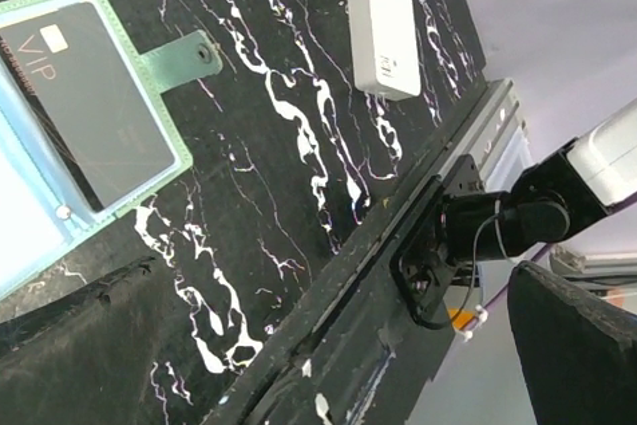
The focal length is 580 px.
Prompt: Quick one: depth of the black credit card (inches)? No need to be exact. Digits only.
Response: 10

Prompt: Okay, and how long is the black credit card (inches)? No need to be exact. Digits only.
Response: 3

